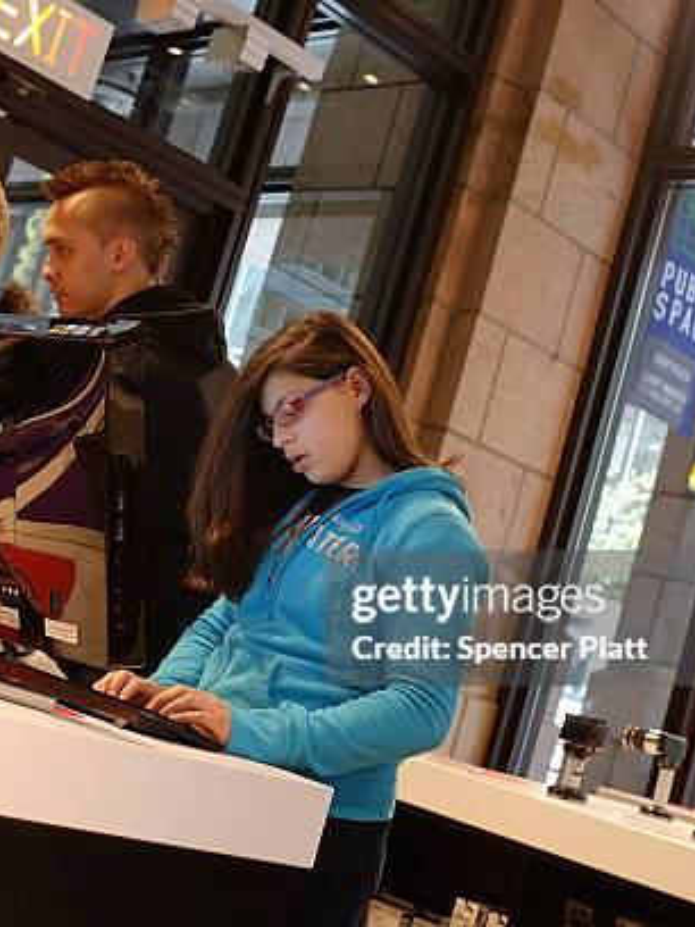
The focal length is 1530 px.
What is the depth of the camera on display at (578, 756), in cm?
264.8
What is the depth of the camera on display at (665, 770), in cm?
273.0
